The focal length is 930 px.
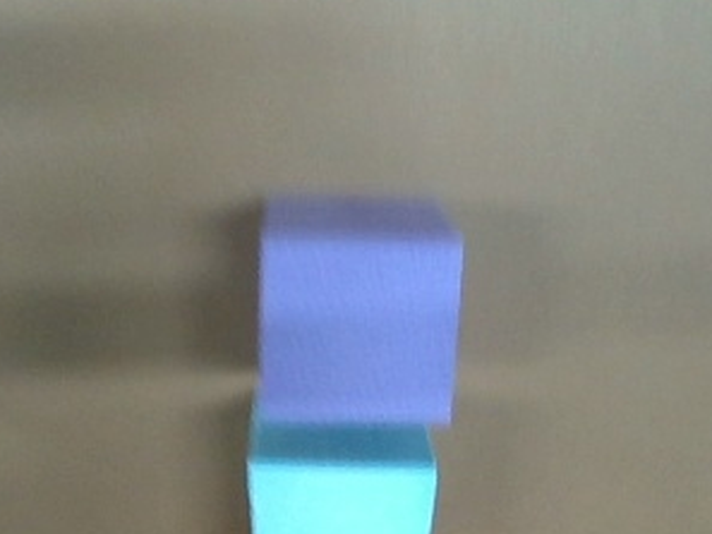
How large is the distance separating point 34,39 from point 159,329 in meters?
0.11

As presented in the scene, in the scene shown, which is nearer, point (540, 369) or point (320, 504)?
point (320, 504)

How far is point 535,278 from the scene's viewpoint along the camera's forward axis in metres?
0.35

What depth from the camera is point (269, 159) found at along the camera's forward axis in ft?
1.07

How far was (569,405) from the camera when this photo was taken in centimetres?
36.7

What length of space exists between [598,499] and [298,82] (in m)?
0.21

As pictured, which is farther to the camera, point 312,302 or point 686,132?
point 686,132

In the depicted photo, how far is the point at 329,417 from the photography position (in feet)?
0.96

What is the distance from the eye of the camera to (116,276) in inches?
13.28

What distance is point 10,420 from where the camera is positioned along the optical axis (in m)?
0.35

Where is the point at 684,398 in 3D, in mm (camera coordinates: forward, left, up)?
(368, -127, -51)

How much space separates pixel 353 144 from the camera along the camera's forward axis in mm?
327

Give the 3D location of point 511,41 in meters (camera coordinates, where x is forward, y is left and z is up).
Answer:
(0.319, -0.053, 0.078)

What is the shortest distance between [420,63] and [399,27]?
0.01 m

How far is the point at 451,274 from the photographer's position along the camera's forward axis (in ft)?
0.92

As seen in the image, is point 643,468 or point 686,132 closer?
point 686,132

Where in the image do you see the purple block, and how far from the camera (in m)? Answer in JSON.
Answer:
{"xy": [360, 310], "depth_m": 0.282}

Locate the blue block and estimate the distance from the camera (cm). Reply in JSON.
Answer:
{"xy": [346, 520], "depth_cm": 31.1}

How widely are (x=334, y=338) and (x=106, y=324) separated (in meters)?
0.10
